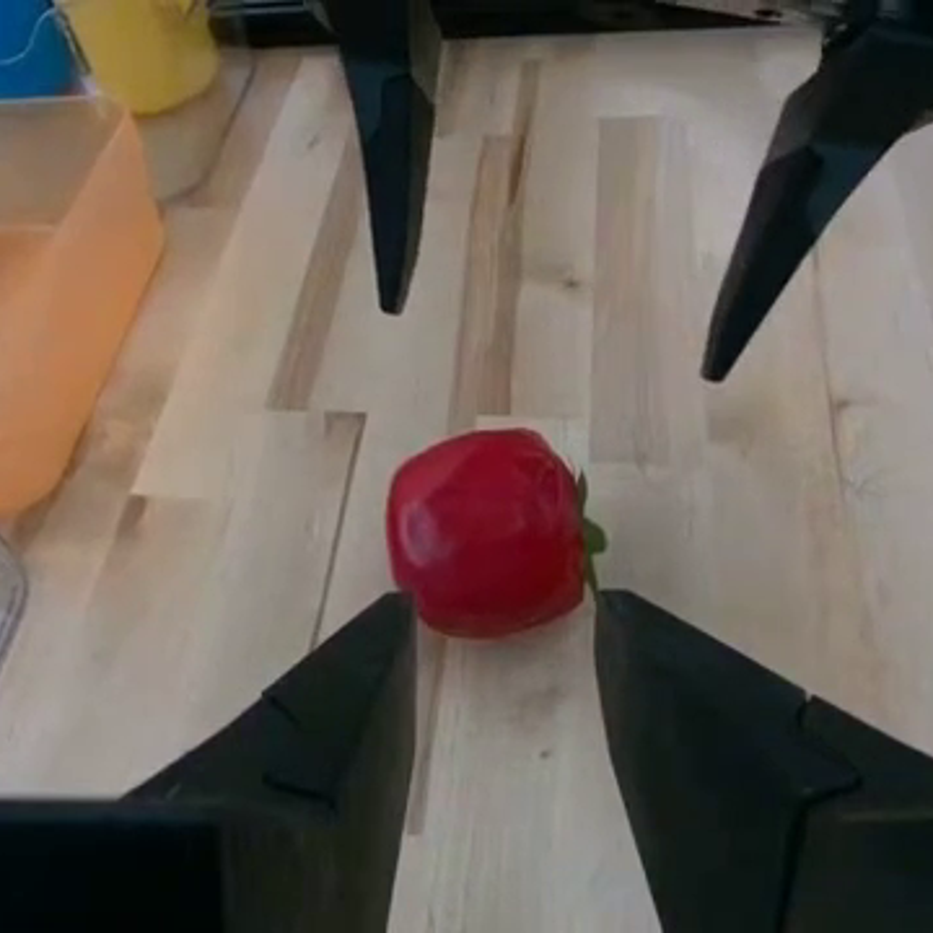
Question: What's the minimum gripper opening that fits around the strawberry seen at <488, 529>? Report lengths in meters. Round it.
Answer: roughly 0.06 meters

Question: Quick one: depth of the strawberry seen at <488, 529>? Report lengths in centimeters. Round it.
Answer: roughly 23 centimeters

